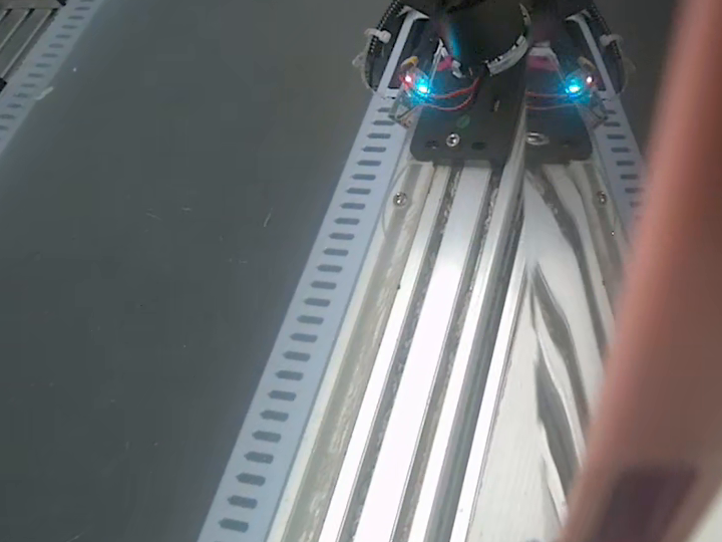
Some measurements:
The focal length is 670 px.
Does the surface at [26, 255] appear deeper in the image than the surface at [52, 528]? Yes
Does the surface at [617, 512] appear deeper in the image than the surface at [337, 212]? No
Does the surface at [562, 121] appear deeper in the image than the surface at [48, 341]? No
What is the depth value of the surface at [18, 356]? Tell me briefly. The surface at [18, 356] sits about 557 millimetres away.
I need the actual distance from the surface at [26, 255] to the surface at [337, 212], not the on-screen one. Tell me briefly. 247 millimetres
